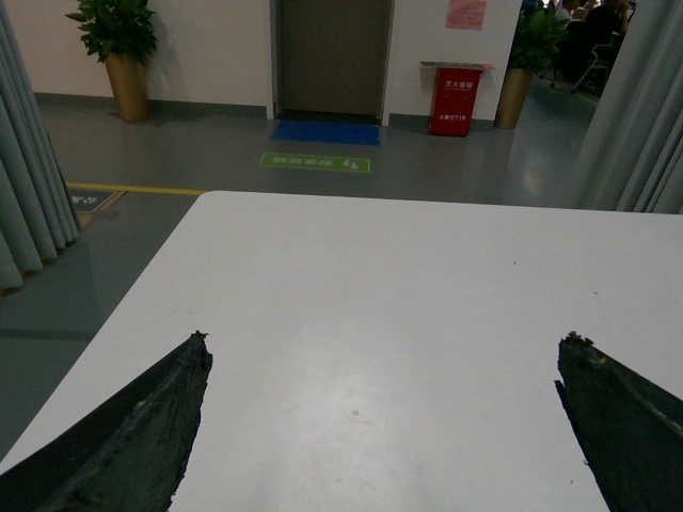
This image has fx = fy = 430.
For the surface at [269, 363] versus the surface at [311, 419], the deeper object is the surface at [269, 363].
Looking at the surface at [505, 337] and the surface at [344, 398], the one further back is the surface at [505, 337].
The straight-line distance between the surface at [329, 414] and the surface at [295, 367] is 2.4 in.
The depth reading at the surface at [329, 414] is 13.4 in.
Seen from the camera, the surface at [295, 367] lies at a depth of 15.1 in.
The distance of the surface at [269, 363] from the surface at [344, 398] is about 3.1 in.
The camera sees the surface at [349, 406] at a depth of 13.7 in.
